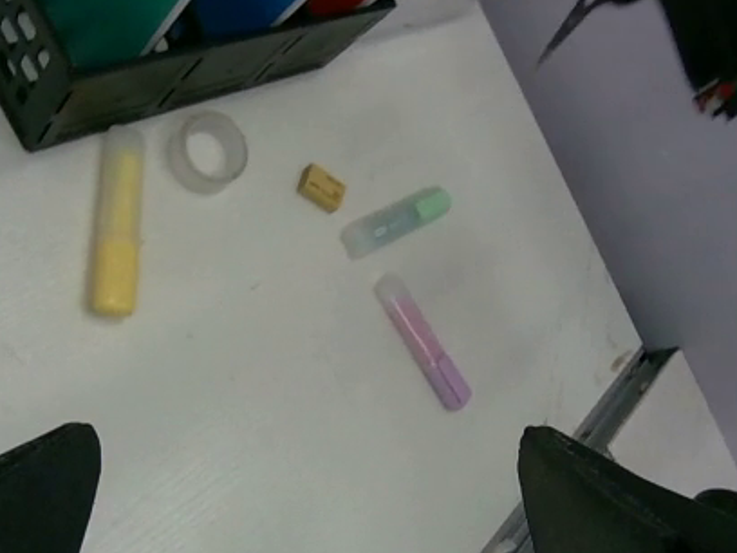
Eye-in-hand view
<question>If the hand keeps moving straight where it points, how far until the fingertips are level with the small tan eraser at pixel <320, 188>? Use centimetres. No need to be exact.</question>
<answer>Roughly 34 cm</answer>
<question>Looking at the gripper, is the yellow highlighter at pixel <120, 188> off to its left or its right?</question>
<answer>Left</answer>
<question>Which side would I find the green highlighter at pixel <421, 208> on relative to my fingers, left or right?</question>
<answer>Right</answer>
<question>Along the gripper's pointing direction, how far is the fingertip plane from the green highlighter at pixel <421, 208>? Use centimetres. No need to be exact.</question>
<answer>Roughly 37 cm</answer>
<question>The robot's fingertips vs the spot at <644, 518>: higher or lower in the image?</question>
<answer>Higher</answer>
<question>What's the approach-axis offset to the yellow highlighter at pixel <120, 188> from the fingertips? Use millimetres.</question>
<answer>Roughly 258 mm</answer>
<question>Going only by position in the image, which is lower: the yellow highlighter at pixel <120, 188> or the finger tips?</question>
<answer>The finger tips</answer>
